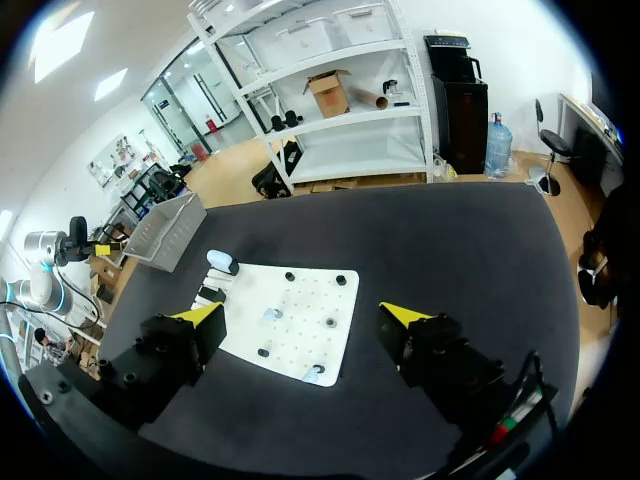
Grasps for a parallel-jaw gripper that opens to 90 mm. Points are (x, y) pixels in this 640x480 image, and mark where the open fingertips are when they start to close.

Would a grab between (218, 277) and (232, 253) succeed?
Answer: Yes

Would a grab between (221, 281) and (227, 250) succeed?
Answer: Yes

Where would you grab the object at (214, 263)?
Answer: [[219, 280], [233, 251]]

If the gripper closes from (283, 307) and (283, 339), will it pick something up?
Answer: No

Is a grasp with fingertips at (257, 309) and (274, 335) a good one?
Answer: No

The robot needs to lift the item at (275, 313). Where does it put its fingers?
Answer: [[272, 329], [276, 299]]

